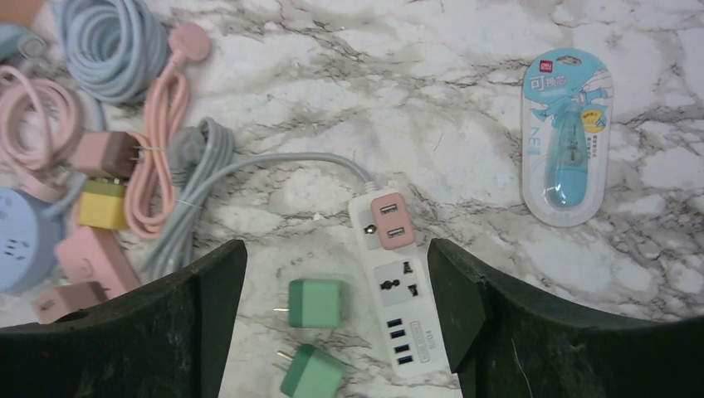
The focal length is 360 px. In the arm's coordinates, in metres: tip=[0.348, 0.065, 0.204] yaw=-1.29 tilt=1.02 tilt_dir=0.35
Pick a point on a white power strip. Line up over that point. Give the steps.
White power strip: at (394, 267)
Where the gripper would land: (367, 248)
Offset right in the image ≈ 0.022 m
Offset up in the image ≈ -0.017 m
Image right, in the arm's axes = (cos(yaw), sin(yaw)) = (cos(-1.29), sin(-1.29)) = (0.277, -0.961)
Image up, in the arm's axes = (-sin(yaw), cos(yaw)) = (0.961, 0.277)
Move = offset right × image right + offset up × image up = 0.022 × (0.277, -0.961) + (-0.017) × (0.961, 0.277) = (-0.010, -0.026) m
New position = tip + move = (0.348, 0.065) + (-0.010, -0.026) = (0.338, 0.039) m
Distance to move = √((-0.010)² + (-0.026)²) = 0.028 m
Lined up before moving (within 0.02 m)? 0.028 ≥ 0.02, so no
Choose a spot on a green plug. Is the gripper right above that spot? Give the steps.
Green plug: at (316, 371)
Where the gripper would land: (367, 248)
Offset right in the image ≈ -0.046 m
Offset up in the image ≈ -0.104 m
Image right, in the arm's axes = (cos(yaw), sin(yaw)) = (cos(-1.29), sin(-1.29)) = (0.277, -0.961)
Image up, in the arm's axes = (-sin(yaw), cos(yaw)) = (0.961, 0.277)
Move = offset right × image right + offset up × image up = -0.046 × (0.277, -0.961) + (-0.104) × (0.961, 0.277) = (-0.113, 0.015) m
New position = tip + move = (0.348, 0.065) + (-0.113, 0.015) = (0.235, 0.080) m
Distance to move = √((-0.113)² + 0.015²) = 0.114 m
Lined up (within 0.02 m)? 0.114 ≥ 0.02, so no
